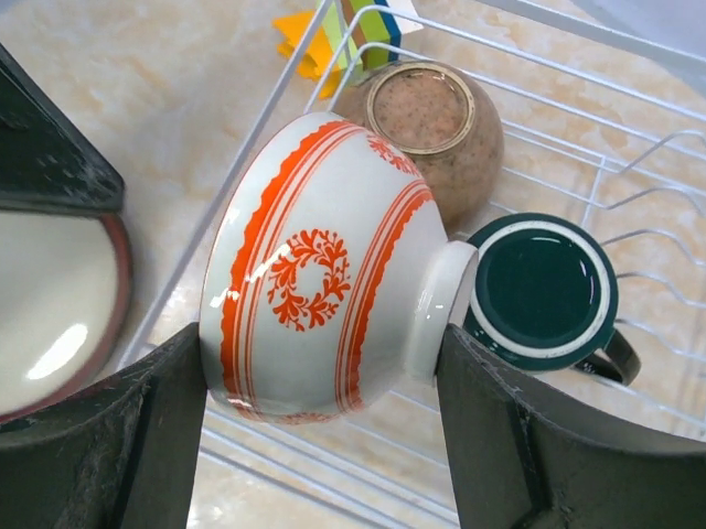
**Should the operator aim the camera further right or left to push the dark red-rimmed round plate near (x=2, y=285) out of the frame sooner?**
right

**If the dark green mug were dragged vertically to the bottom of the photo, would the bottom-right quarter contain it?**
yes

